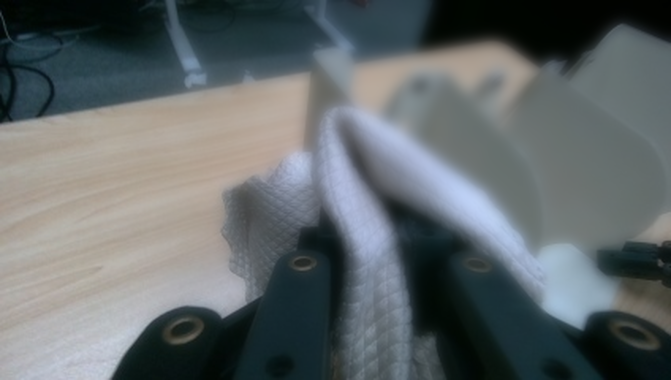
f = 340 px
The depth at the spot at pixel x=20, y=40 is 133.5 cm.
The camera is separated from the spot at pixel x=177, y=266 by 25.0 cm.
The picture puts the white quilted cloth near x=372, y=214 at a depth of 8.8 cm.
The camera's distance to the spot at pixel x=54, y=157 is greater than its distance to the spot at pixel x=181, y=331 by 23.1 cm.
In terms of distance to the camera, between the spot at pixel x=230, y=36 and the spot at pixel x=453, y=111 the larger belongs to the spot at pixel x=230, y=36.
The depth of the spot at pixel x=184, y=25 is 159.1 cm.
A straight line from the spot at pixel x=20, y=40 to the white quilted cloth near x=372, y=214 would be 185.4 cm long.
